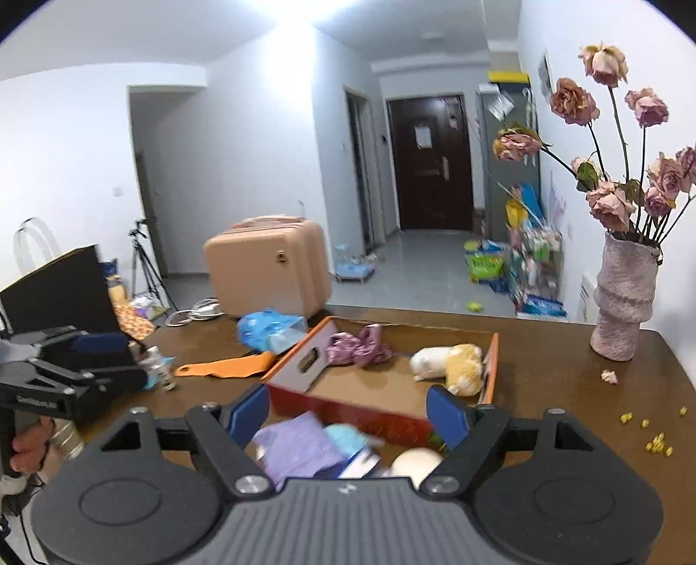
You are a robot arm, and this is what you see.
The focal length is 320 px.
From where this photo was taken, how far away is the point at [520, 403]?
approx. 45.3 cm
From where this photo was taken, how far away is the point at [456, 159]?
approx. 417.1 cm
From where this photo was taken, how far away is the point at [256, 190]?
approx. 310.6 cm
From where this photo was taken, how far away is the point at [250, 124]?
approx. 279.4 cm
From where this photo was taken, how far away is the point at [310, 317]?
approx. 78.3 cm
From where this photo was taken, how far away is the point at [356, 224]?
approx. 365.9 cm
